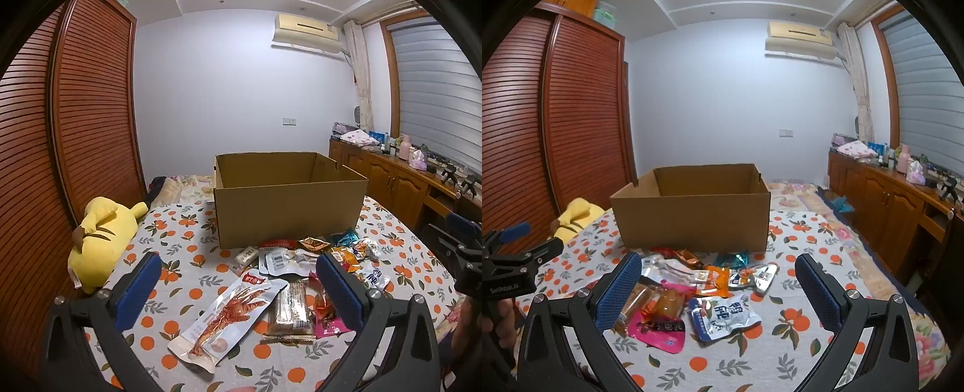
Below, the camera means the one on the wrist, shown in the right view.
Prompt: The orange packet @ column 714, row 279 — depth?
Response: 27.4 centimeters

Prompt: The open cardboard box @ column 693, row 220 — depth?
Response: 32.8 centimeters

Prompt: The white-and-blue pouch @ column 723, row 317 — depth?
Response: 20.5 centimeters

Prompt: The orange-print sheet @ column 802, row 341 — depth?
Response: 16.5 centimeters

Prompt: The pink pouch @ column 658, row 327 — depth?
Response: 19.5 centimeters

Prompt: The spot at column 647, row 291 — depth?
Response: 24.3 centimeters

